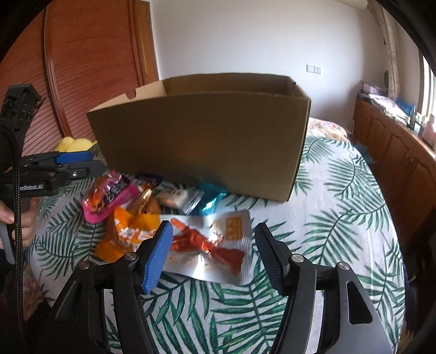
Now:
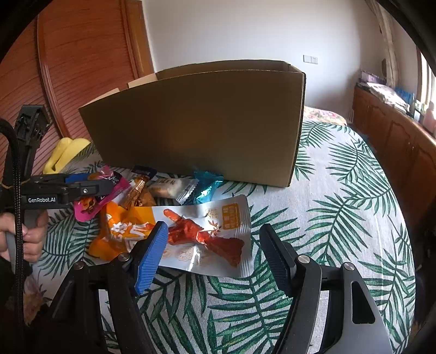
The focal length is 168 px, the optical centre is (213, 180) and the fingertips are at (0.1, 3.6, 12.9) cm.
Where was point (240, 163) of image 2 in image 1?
[243, 178]
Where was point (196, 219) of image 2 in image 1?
[202, 229]
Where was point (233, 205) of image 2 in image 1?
[236, 218]
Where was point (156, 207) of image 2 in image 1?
[163, 216]
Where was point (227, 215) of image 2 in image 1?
[230, 227]
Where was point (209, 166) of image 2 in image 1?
[214, 178]
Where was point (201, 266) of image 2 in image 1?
[204, 273]
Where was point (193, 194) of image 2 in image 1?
[198, 205]
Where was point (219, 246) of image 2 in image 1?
[222, 256]
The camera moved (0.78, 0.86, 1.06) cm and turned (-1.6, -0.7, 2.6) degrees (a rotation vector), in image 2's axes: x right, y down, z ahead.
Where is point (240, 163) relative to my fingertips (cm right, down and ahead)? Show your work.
Match in image 1: (243, 178)
Lens distortion: small
Without the rotation = (243, 178) rotated by (1.6, 0.7, -2.6) degrees = (245, 172)
Parallax in y = 172 - 163 = 9 px, too small to triangulate
Depth ≈ 17.2 cm
Right of the camera = (x - centre x) · depth / focal length = (240 - 213) · 17.2 / 168 = 2.8 cm
Down from the camera = (y - centre y) · depth / focal length = (163 - 180) · 17.2 / 168 = -1.7 cm
From the fingertips = (right, down, depth) - fingertips = (2.8, -1.7, 17.2) - (0.1, 3.6, 12.9) = (2.7, -5.3, 4.3) cm
Would the fingertips close on that exact spot? no
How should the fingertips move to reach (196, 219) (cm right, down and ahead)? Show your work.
Match in image 1: (202, 229)
Lens distortion: small
Without the rotation = (202, 229) rotated by (1.6, 0.7, -2.6) degrees = (206, 224)
Parallax in x = 206 - 196 = 10 px
Pixels from centre = 206 - 213 = -7 px
Depth = (focal length · move right - pixels from centre · move ahead) / parallax = (168 · 0.78 - (-7) · 1.06) / 10 = (131.04 - (-7.42)) / 10 = 138.46 / 10 = 13.8 cm
Right of the camera = (x - centre x) · depth / focal length = (196 - 213) · 13.8 / 168 = -1.4 cm
Down from the camera = (y - centre y) · depth / focal length = (219 - 180) · 13.8 / 168 = 3.2 cm
From the fingertips = (right, down, depth) - fingertips = (-1.4, 3.2, 13.8) - (0.1, 3.6, 12.9) = (-1.5, -0.4, 0.9) cm
Would the fingertips close on that exact spot? maybe
